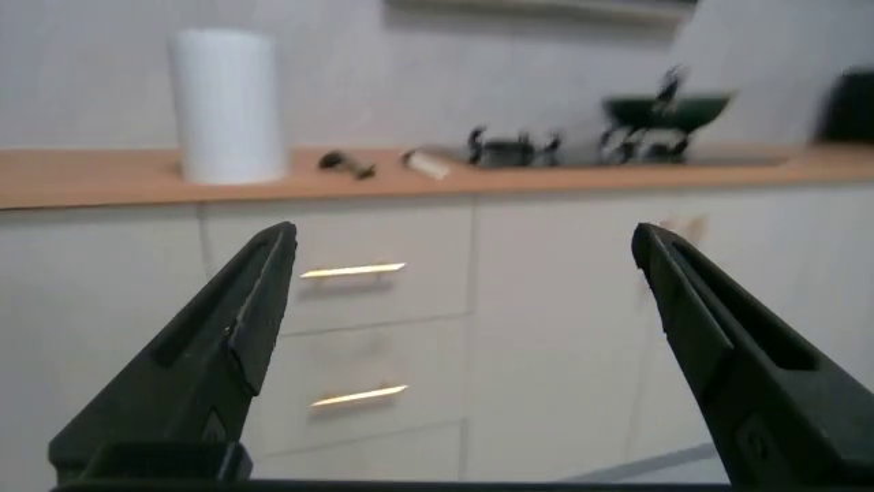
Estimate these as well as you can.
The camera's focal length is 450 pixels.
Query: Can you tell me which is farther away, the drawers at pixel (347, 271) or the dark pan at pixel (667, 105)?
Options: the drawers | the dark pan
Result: the dark pan
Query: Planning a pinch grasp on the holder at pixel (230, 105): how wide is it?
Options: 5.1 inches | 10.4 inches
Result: 5.1 inches
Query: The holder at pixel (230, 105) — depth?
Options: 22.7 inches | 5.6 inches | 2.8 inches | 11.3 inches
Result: 22.7 inches
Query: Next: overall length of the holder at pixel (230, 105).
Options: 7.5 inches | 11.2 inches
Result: 7.5 inches
